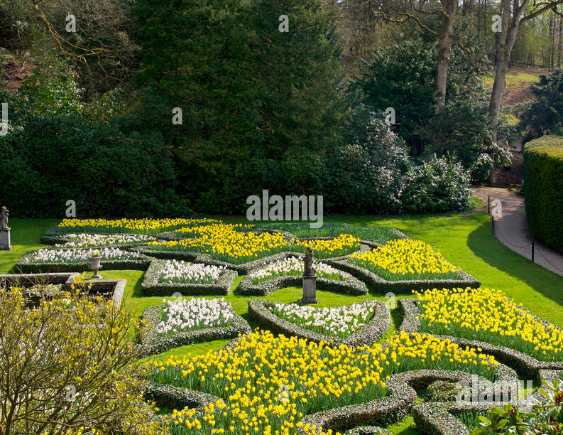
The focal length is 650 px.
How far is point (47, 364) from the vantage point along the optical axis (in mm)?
3639

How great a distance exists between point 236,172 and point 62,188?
5089 millimetres

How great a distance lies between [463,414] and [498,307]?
141 inches

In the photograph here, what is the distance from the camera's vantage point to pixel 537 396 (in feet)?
12.8

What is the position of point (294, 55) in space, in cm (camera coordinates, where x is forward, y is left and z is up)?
(2020, -42, 499)

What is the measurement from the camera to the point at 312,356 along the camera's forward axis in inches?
296

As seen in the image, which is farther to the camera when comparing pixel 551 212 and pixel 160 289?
pixel 551 212

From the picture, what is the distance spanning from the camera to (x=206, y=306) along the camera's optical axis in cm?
973

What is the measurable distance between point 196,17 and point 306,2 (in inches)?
134

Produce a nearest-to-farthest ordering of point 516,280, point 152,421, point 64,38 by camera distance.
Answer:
point 152,421, point 516,280, point 64,38

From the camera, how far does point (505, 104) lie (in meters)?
38.4

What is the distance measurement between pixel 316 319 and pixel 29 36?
70.9ft

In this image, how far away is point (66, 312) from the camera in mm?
3973

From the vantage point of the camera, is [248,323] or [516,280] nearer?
[248,323]

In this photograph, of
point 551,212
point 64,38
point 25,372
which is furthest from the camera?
point 64,38

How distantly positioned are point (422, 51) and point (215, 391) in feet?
65.4

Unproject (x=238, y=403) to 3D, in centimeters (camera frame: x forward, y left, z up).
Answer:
(636, 43, -185)

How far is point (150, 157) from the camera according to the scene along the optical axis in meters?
19.1

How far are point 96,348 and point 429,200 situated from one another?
16745mm

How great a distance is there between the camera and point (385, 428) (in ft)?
20.8

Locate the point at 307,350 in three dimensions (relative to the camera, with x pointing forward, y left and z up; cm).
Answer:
(764, -30, -159)

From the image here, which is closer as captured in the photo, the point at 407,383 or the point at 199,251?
the point at 407,383

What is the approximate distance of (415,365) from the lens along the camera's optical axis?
294 inches
